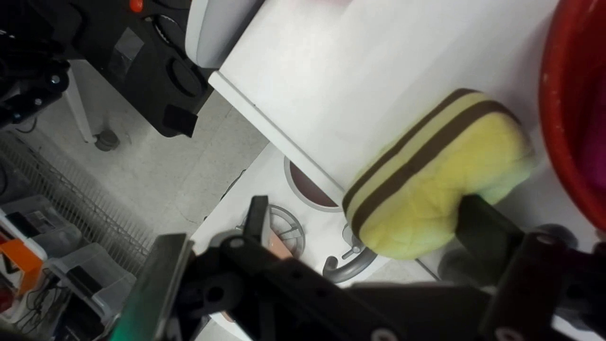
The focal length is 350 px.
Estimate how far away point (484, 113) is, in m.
0.13
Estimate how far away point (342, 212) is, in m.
0.62
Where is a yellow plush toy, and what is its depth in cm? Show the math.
Location: (461, 154)
Edge pixels: (360, 239), (514, 116)
Span in pixels = sqrt((514 - 360)^2 + (239 - 116)^2) = 197 px
Physical span: about 8.3 cm
Distance = focal length * physical span / span in pixels = 350 * 8.3 / 197 = 14.7 cm
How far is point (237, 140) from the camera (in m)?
1.13
